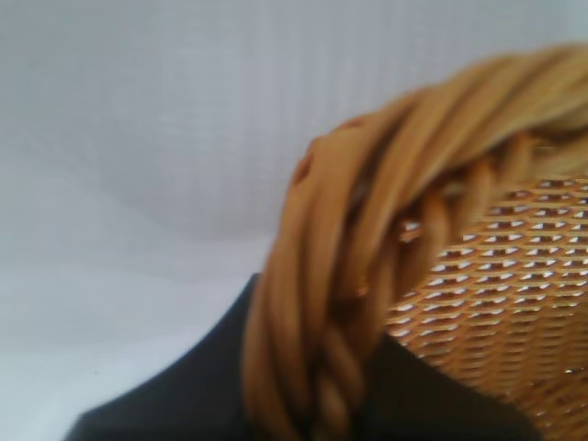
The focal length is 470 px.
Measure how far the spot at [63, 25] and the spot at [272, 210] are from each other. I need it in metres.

about 0.112 meters

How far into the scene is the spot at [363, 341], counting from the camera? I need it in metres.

about 0.084 meters

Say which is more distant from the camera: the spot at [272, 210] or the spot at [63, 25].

the spot at [272, 210]

